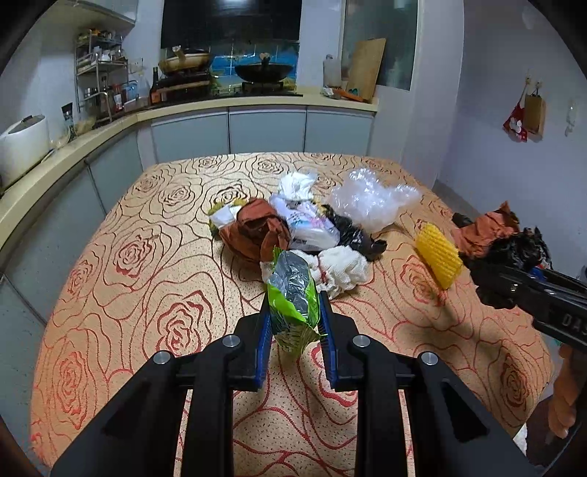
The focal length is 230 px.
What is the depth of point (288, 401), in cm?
13.7
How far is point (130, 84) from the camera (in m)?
0.832
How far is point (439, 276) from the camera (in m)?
0.225
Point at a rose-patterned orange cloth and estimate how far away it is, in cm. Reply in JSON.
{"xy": [151, 284], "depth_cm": 20.7}
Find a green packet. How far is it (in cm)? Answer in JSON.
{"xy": [292, 294], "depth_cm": 9.2}
